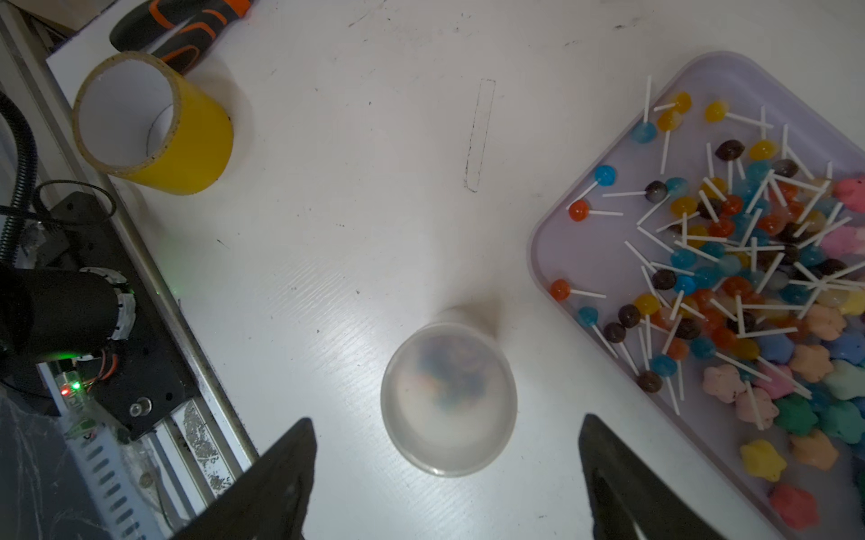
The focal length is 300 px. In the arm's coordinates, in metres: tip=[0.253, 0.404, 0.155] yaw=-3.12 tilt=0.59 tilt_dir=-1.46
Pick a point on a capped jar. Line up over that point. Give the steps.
Capped jar: at (449, 421)
Going straight down, the gripper lands at: (445, 411)
Offset right in the picture: about 0.001 m
Offset up in the picture: about -0.004 m
Picture right, in the arm's axes = (cos(yaw), sin(yaw)) = (cos(-3.12), sin(-3.12)) = (-1.000, -0.022)
Picture up, in the arm's axes = (-sin(yaw), cos(yaw)) = (0.022, -1.000)
Move = offset right * picture right + offset up * picture up = 0.001 * (-1.000, -0.022) + (-0.004) * (0.022, -1.000) = (-0.001, 0.004) m
Target = tip + move = (0.253, 0.404) + (-0.001, 0.004) = (0.252, 0.408) m
Length of the move = sqrt((-0.001)^2 + 0.004^2) = 0.004 m
Already lined up (within 0.02 m)? 0.004 < 0.02, so yes
